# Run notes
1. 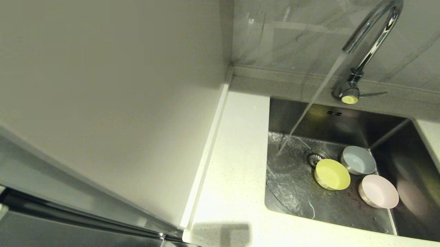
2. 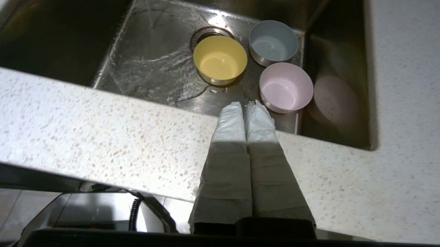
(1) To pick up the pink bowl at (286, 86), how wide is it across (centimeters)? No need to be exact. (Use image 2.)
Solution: 11
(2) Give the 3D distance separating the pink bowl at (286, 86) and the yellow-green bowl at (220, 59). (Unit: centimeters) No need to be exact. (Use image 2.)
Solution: 15
